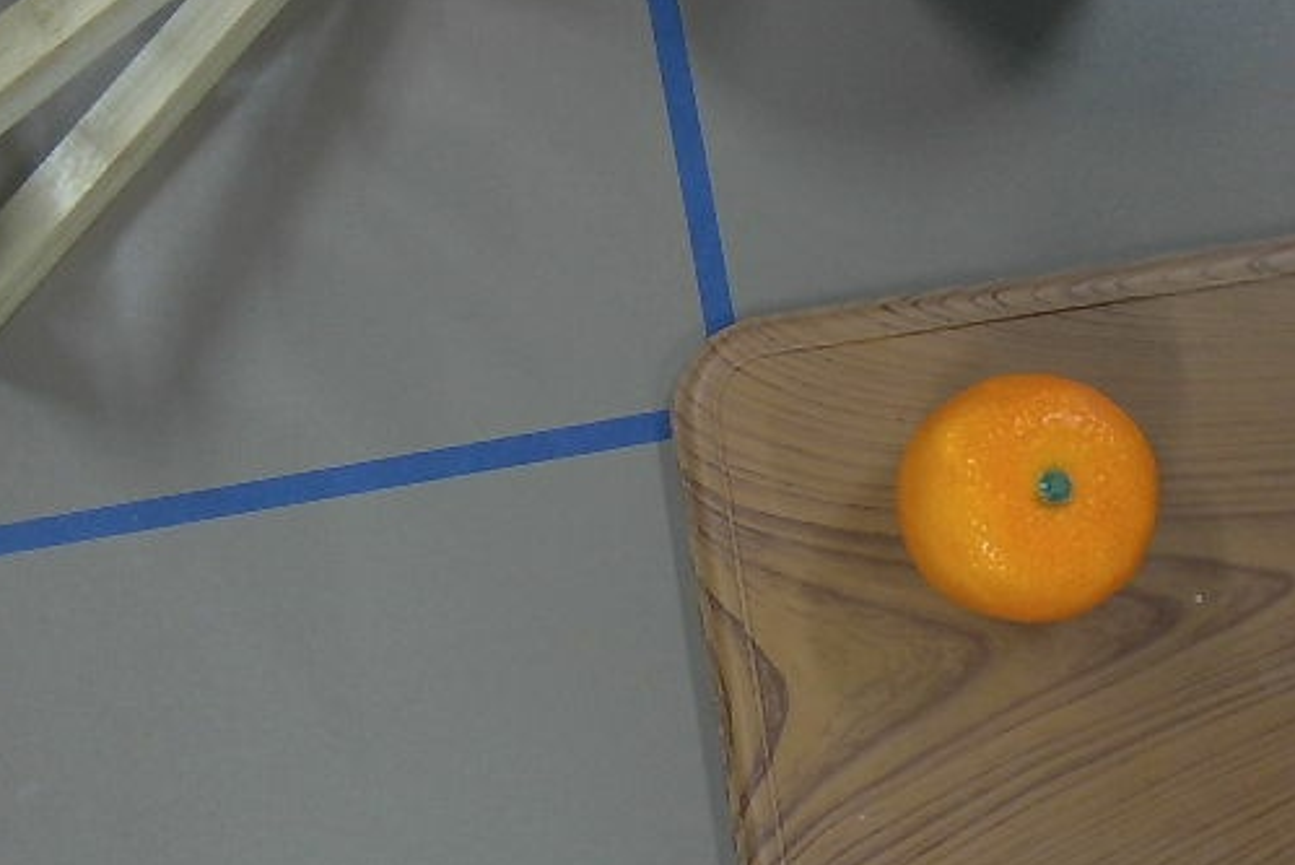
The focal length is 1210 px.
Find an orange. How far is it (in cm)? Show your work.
Pixel: (1023, 497)
Endpoints: (894, 498), (1158, 498)
Apparent size = 1158 − 894 = 264 px
Physical size ≈ 7.1 cm
Depth = focal length × physical size / apparent size = 1210 × 7.1 / 264 = 32.5 cm
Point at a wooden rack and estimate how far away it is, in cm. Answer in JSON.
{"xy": [40, 97], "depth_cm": 35.0}
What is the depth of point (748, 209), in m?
0.405
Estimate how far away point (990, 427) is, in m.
0.335
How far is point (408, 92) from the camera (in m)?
0.415
